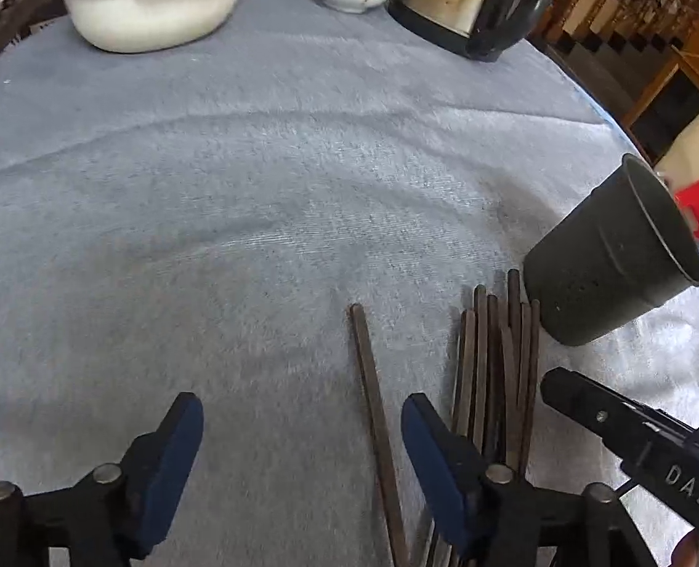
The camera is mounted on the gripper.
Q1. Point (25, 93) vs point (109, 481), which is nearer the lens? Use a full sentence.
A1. Measured from the camera, the closer of point (25, 93) and point (109, 481) is point (109, 481).

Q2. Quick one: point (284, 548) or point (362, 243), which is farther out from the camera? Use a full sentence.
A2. Measured from the camera, the farther of point (362, 243) and point (284, 548) is point (362, 243).

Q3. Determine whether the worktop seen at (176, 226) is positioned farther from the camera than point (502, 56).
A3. No

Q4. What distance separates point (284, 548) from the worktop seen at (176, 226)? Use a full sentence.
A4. As the crow flies, point (284, 548) to the worktop seen at (176, 226) is 162 millimetres.

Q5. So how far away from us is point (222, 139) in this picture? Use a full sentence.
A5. The depth of point (222, 139) is 213 millimetres.

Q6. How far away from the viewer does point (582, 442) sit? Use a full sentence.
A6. In camera coordinates, point (582, 442) has a depth of 187 millimetres.

